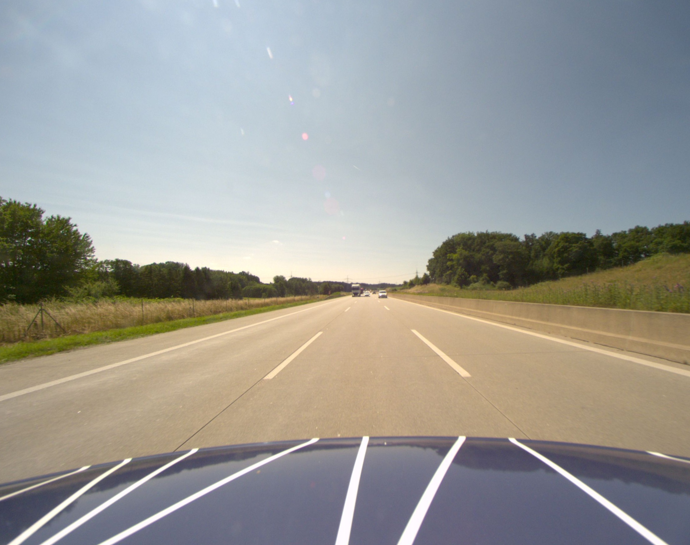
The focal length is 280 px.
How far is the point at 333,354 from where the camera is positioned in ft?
24.8

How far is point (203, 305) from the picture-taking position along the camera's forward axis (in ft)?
87.5

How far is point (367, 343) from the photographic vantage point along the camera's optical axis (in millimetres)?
8821

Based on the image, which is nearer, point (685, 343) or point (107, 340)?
point (685, 343)

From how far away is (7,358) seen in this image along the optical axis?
900 centimetres

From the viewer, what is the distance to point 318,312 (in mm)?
23105

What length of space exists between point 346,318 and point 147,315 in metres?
11.9

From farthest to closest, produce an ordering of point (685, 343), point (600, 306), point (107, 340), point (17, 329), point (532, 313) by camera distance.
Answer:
point (17, 329) > point (107, 340) > point (532, 313) > point (600, 306) > point (685, 343)

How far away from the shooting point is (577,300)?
340 inches

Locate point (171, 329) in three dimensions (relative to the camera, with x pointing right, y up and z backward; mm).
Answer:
(-8927, -3030, -15412)

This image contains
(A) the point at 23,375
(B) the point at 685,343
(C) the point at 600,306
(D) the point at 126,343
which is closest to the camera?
(B) the point at 685,343

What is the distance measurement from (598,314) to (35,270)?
54.1 metres

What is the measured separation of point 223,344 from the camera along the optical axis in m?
9.78

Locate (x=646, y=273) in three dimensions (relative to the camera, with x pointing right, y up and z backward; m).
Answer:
(39.92, -0.04, -34.65)

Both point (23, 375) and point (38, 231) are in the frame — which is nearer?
point (23, 375)

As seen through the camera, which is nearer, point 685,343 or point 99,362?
point 685,343

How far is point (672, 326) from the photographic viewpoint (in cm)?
508

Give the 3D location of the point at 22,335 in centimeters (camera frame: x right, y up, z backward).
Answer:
(-1245, -249, -1196)

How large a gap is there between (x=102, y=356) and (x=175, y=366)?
11.2 feet

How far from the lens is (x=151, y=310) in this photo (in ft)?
67.8

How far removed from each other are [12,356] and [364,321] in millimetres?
12731

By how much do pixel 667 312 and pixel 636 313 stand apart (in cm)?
79

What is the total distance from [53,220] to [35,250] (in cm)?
480
